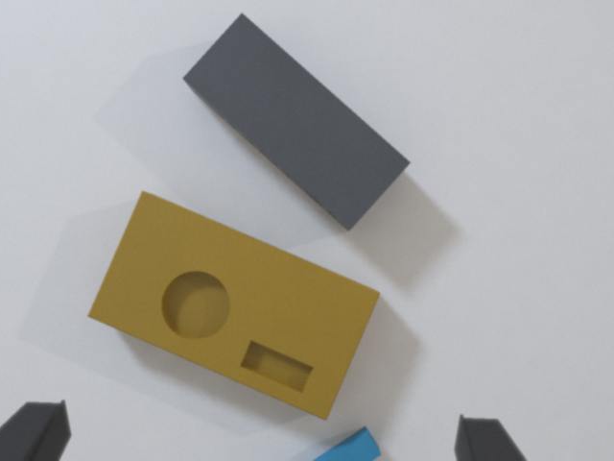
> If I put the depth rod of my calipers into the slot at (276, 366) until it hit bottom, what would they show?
0.4 centimetres.
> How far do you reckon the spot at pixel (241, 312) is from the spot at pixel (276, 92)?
7.3 centimetres.
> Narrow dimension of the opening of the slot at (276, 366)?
0.9 centimetres.
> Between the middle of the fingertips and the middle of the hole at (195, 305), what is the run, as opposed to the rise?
3.4 centimetres.
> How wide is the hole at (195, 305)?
2.3 centimetres.
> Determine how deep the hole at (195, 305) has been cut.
0.5 centimetres.
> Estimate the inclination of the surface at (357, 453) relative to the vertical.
90 degrees.
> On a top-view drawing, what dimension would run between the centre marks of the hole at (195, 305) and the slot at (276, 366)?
3.4 centimetres.
